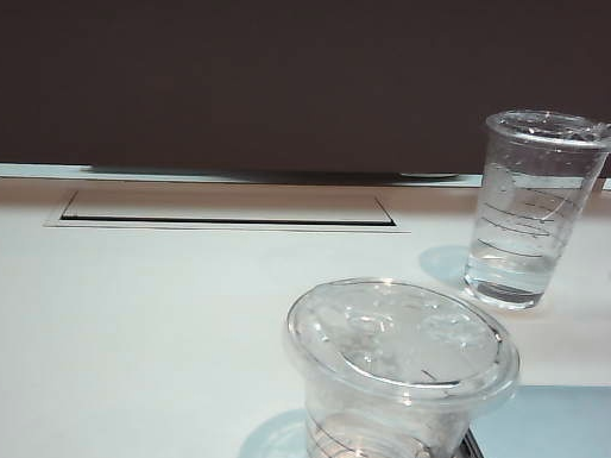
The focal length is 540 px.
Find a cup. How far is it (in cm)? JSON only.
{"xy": [546, 155], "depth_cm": 39.6}
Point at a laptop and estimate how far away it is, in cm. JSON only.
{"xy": [537, 452], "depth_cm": 29.5}
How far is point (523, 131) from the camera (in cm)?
41.0
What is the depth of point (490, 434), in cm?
30.6
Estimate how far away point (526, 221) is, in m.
0.43
